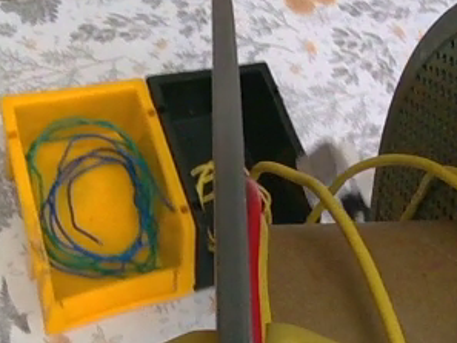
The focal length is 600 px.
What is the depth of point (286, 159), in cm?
54.5
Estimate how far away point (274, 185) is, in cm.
56.5
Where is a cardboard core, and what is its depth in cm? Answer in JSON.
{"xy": [330, 294], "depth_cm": 12.0}
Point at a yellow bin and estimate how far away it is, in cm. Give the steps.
Pixel: (73, 299)
Opposite edges: (83, 88), (123, 309)
Apparent span = √((123 - 83)² + (309 - 88)²) = 225 px
Real span ≈ 18.0 cm
Distance = focal length × real span / apparent span = 600 × 18.0 / 225 = 48.0 cm
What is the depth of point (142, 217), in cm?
51.5
